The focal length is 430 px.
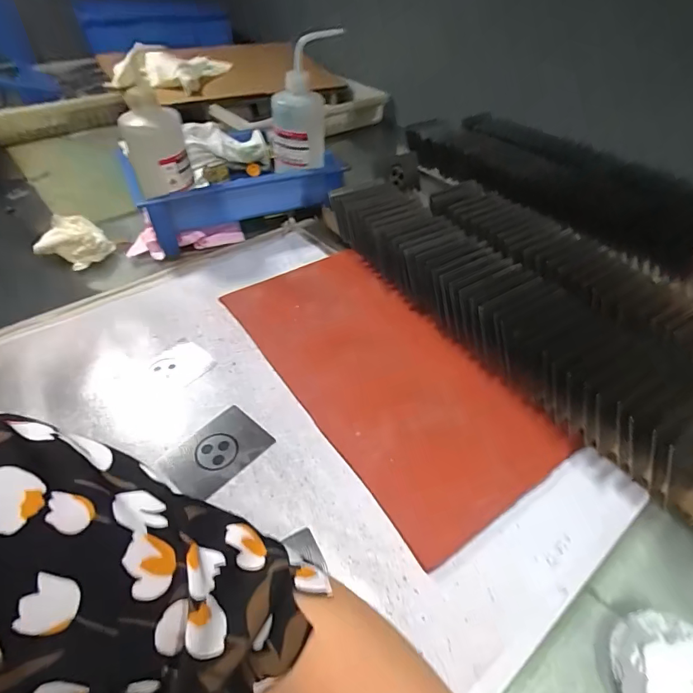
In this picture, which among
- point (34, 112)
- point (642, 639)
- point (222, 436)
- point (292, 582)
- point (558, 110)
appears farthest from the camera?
point (34, 112)

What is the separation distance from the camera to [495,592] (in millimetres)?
315

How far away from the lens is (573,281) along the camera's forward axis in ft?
1.44

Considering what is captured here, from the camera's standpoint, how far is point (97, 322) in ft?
1.71

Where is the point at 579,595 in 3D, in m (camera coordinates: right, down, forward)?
(0.170, 0.182, 0.318)

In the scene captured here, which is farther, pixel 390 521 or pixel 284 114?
pixel 284 114

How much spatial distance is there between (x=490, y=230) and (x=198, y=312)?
367 mm

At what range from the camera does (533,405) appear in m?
0.43

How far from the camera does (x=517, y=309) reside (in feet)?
1.33

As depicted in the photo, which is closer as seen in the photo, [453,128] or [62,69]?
[453,128]

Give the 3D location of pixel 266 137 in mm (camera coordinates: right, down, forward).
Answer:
(-135, -353, 733)

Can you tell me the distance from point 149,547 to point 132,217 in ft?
2.23

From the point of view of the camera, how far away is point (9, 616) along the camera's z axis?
0.477 feet

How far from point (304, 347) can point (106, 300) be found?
0.27m

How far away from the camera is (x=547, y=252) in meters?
0.49

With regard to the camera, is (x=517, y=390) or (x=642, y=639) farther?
(x=517, y=390)

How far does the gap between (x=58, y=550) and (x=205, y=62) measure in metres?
1.27

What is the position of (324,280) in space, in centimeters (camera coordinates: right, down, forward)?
(-2.9, -8.8, 57.9)

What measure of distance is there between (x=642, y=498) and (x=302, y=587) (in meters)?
0.32

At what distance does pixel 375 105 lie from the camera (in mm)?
1046

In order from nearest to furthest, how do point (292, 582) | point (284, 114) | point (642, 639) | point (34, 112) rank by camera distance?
point (292, 582)
point (642, 639)
point (284, 114)
point (34, 112)

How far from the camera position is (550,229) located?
520 millimetres

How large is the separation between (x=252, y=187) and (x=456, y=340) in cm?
36.4
